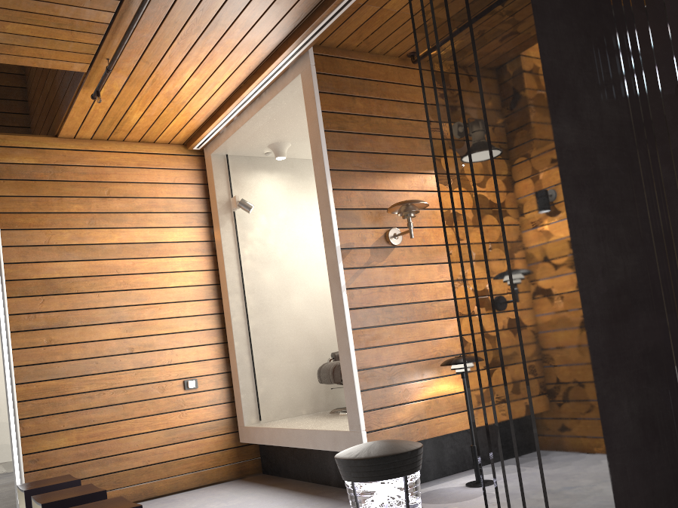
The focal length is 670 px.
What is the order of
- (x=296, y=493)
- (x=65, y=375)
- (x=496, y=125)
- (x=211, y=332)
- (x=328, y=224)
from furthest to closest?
(x=211, y=332)
(x=65, y=375)
(x=296, y=493)
(x=328, y=224)
(x=496, y=125)

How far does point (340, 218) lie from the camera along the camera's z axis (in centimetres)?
445

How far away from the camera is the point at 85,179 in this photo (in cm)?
568

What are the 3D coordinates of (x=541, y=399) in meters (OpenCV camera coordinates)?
(0.52, 0.38, 1.69)

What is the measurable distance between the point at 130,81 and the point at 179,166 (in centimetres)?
140

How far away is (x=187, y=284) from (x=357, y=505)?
4306mm

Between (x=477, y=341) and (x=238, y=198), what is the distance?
14.6 ft

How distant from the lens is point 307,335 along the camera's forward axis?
6.26 meters

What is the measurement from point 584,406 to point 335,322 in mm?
2730

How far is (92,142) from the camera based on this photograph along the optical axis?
5773 millimetres

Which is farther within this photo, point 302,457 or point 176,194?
point 176,194

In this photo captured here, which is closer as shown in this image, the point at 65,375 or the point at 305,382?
the point at 65,375

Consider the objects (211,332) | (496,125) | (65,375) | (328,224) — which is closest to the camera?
(496,125)

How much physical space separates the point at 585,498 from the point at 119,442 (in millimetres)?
4487

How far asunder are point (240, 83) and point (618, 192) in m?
3.59

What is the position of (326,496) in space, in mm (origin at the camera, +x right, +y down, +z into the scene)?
(-85, 1703, 4596)

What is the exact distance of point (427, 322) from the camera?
15.3 feet

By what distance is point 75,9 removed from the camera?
12.6 ft

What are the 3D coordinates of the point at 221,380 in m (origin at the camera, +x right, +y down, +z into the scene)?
(-1.05, 1.13, 5.92)

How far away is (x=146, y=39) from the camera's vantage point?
426 cm

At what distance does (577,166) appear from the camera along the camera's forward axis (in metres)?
1.95

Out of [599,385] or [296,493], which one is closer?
[599,385]

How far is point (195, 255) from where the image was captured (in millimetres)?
6052
